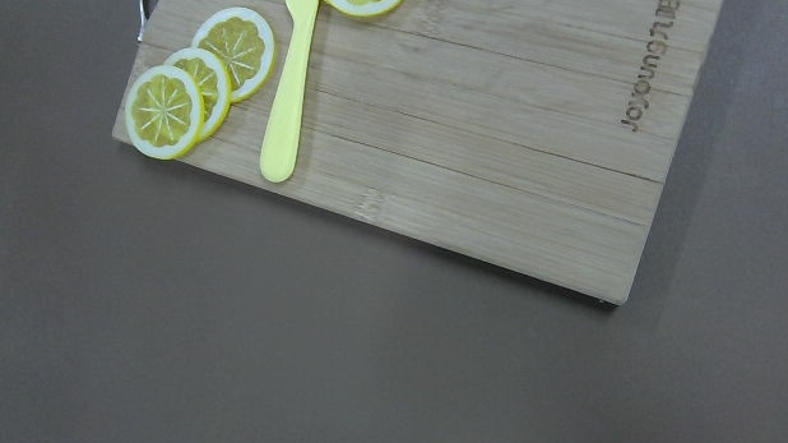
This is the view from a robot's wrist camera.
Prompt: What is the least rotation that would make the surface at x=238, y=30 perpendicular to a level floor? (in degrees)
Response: 89

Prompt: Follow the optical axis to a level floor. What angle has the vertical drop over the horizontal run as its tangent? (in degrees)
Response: 72

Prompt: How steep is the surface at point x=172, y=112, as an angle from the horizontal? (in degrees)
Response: 7

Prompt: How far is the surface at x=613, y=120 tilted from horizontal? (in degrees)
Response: 1

